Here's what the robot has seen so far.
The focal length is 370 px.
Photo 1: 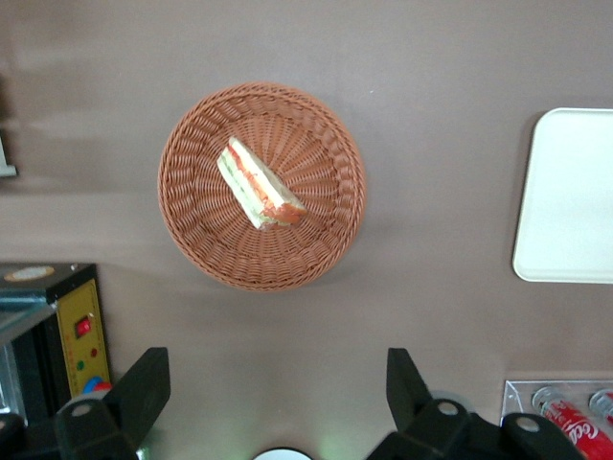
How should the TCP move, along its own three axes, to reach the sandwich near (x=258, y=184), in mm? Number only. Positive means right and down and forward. (-51, -64, +323)
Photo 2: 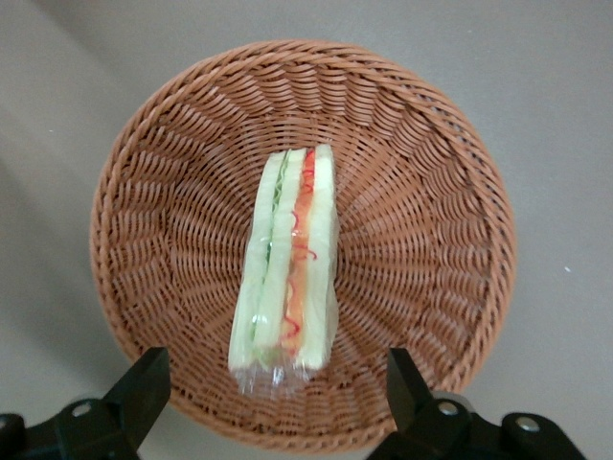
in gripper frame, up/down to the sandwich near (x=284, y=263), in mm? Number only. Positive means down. -28
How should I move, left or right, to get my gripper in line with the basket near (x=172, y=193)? left
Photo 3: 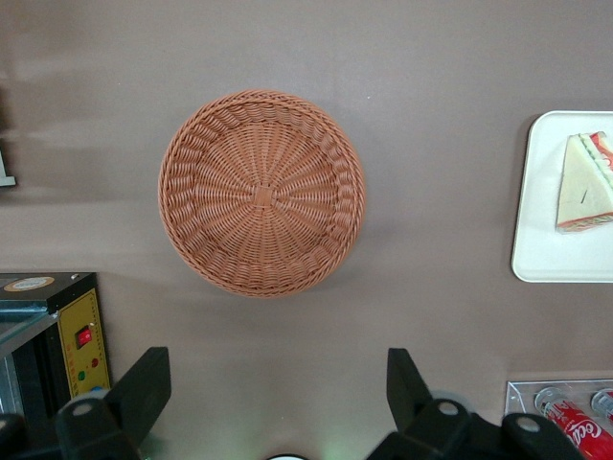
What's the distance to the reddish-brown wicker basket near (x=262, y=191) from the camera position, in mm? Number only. 563
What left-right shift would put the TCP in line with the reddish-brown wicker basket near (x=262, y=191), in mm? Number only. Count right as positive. -55
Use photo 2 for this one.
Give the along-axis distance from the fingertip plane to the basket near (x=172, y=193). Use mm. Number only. 146
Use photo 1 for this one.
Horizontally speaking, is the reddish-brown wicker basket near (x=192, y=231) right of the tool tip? No
